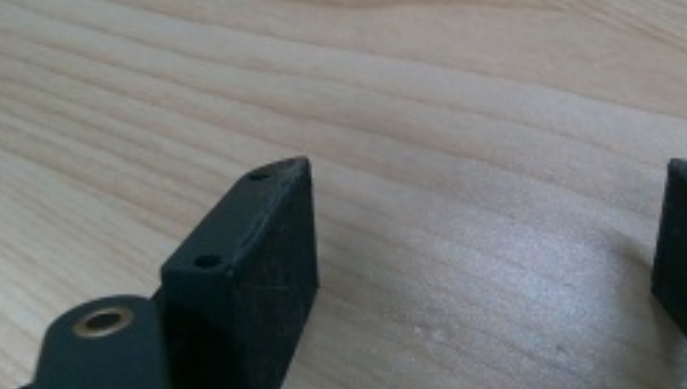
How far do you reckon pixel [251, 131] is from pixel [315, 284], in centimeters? 3.7 centimeters
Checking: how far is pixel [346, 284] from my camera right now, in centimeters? 10.7 centimeters
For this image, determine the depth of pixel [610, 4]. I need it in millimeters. 130 millimeters
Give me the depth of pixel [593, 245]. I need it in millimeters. 104 millimeters
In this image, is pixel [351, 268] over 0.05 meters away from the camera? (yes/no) Yes
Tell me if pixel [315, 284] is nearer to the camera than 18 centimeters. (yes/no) Yes
